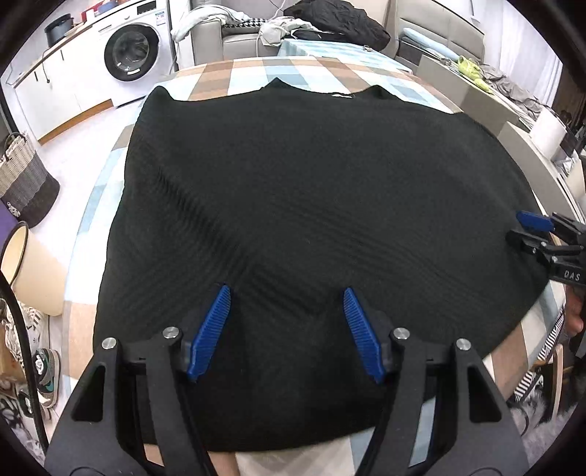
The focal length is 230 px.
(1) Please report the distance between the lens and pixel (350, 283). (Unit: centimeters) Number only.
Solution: 13
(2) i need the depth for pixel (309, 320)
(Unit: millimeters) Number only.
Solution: 119
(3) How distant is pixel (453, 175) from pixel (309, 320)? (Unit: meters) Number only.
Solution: 0.23
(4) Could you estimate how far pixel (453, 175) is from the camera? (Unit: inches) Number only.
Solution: 8
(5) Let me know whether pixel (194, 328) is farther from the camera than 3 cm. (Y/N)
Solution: Y
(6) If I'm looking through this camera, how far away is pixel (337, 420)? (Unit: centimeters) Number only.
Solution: 8
